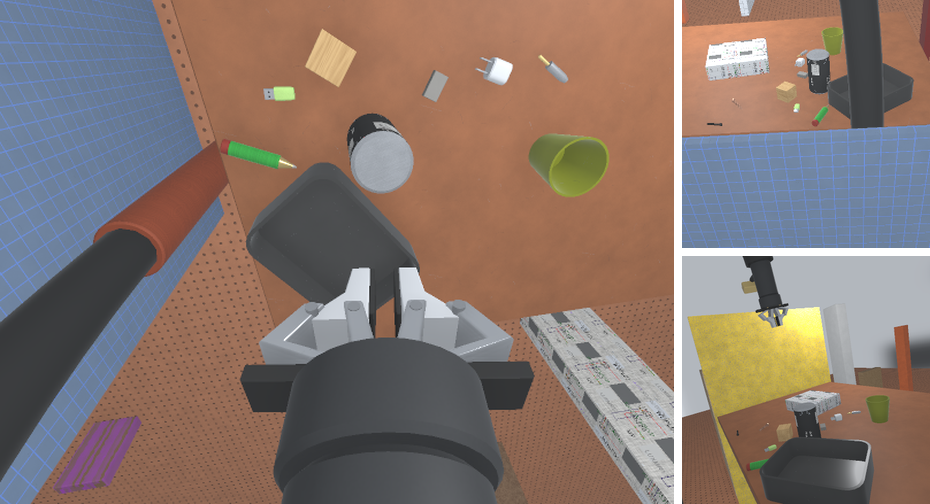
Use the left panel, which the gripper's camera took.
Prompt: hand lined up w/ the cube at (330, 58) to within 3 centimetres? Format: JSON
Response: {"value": false}

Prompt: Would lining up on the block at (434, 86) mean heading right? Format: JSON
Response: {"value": true}

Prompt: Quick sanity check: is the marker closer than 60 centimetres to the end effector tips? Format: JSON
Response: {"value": true}

